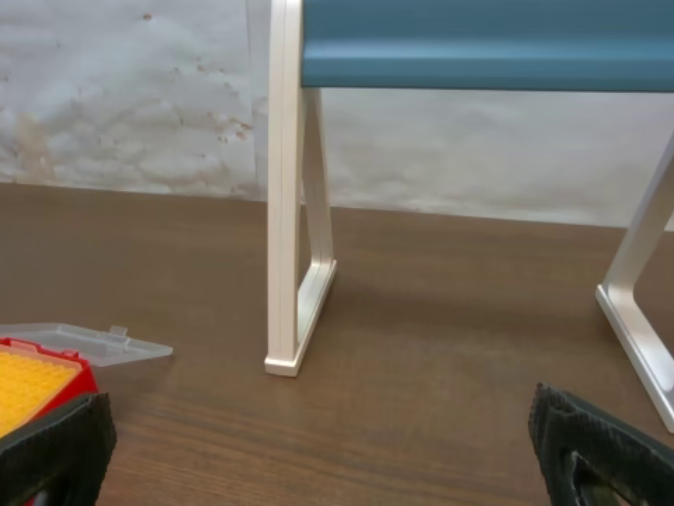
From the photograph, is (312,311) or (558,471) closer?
(558,471)

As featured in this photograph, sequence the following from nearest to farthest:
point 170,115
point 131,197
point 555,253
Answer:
point 555,253 → point 170,115 → point 131,197

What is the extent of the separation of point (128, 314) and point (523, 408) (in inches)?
13.88

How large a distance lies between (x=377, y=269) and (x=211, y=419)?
24.8 centimetres

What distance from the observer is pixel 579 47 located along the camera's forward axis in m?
0.275

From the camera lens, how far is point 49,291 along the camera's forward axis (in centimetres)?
46.8

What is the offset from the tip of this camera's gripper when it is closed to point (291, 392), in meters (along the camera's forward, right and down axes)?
(0.249, -0.032, 0.075)

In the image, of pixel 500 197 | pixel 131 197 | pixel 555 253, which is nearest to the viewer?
pixel 555 253

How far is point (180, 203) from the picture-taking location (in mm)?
675

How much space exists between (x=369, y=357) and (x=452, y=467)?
0.372ft

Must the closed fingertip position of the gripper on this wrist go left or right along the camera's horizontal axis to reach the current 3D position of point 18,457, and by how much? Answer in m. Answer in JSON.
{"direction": "left", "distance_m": 0.047}

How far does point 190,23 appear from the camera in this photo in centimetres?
59.2

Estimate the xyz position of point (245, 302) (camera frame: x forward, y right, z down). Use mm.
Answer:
(450, -91, 49)

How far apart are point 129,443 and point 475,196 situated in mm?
492

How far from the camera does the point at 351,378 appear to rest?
36.2cm

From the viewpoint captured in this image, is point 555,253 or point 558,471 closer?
point 558,471

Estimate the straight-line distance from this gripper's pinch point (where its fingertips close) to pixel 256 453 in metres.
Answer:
0.231

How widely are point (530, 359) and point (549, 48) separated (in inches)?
9.23

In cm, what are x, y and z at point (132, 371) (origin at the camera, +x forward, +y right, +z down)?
(36.7, -16.6, 9.6)

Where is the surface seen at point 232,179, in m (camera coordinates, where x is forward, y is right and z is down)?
(0.673, -0.154, -0.108)

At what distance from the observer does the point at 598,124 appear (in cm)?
55.2

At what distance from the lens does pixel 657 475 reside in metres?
0.069

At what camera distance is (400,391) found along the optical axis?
0.350 metres

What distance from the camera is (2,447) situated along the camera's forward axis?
70 mm

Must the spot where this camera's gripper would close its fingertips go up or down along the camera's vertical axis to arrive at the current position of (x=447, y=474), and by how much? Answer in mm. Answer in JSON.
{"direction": "down", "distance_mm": 107}

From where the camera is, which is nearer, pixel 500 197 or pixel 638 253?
pixel 638 253
